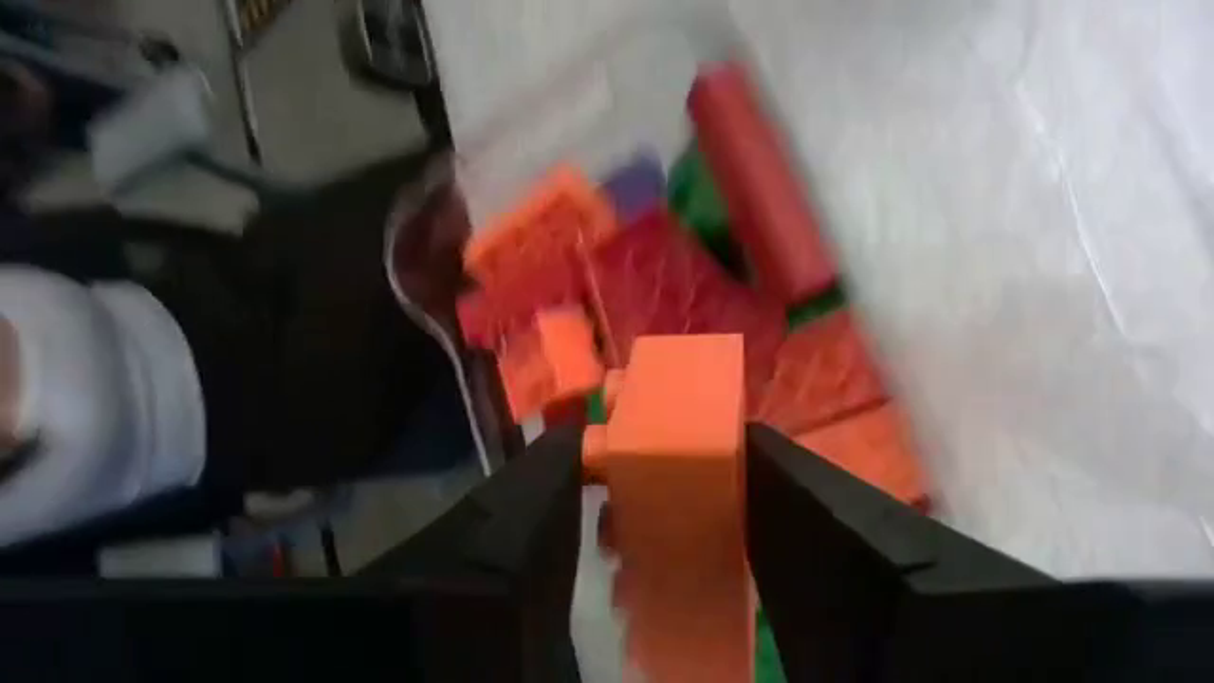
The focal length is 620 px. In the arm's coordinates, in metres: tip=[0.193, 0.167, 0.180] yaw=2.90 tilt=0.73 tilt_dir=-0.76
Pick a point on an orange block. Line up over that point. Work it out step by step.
Orange block: at (676, 410)
Spot straight below the gripper: (867, 392)
Gap right in the image: about 0.009 m (measured in the arm's xy plane; from this camera angle, the point appears left of the landing spot)
Gap up in the image: about 0.009 m (measured in the arm's xy plane; from this camera angle, the point appears below the landing spot)
Image right, in the arm's axes = (cos(yaw), sin(yaw)) = (cos(2.90), sin(2.90)) = (-0.971, 0.239)
Image up, in the arm's axes = (-sin(yaw), cos(yaw)) = (-0.239, -0.971)
Move = gap right * image right + gap up * image up = 0.009 * (-0.971, 0.239) + 0.009 * (-0.239, -0.971) = (-0.011, -0.007) m
Goal = tip + move = (0.193, 0.167) + (-0.011, -0.007) = (0.182, 0.160) m
Distance to move = sqrt((-0.011)^2 + (-0.007)^2) = 0.013 m
Already lined up (within 0.02 m)? 0.013 < 0.02, so yes
